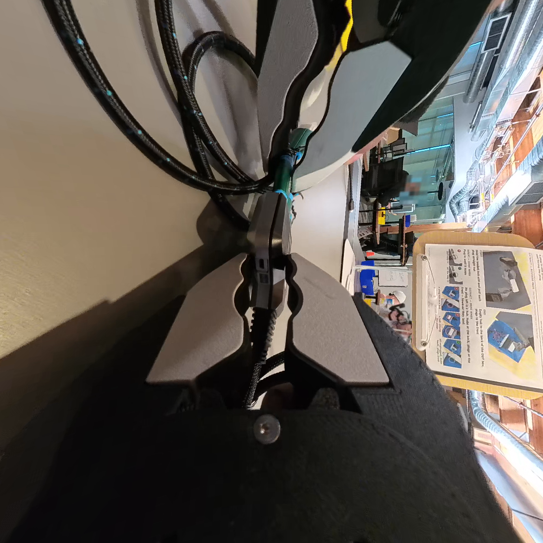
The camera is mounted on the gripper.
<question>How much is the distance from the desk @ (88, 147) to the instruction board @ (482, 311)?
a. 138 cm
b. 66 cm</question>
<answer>b. 66 cm</answer>
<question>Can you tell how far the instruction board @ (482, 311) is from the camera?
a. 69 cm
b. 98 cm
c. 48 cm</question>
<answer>c. 48 cm</answer>
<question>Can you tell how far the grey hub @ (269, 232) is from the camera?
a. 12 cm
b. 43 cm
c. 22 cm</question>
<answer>a. 12 cm</answer>
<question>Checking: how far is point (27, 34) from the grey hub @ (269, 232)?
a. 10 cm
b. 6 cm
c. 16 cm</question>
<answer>a. 10 cm</answer>
